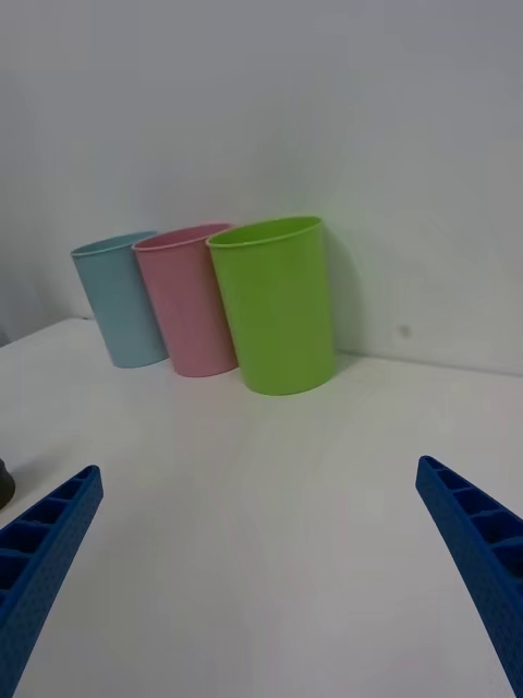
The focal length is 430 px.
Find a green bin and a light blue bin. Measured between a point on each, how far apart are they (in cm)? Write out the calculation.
Green bin: pixel (275, 295), depth ≈ 52.5 cm
Light blue bin: pixel (111, 277), depth ≈ 68.7 cm
Difference across the image ≈ 26.0 cm
Depth difference = 68.7 - 52.5 = 16.2 cm
Total distance = √(difference across the image² + depth difference²) = √(26.0² + 16.2²) = 30.6 cm
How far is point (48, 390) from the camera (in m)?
0.76
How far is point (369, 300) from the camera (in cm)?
60.7
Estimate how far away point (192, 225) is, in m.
0.73
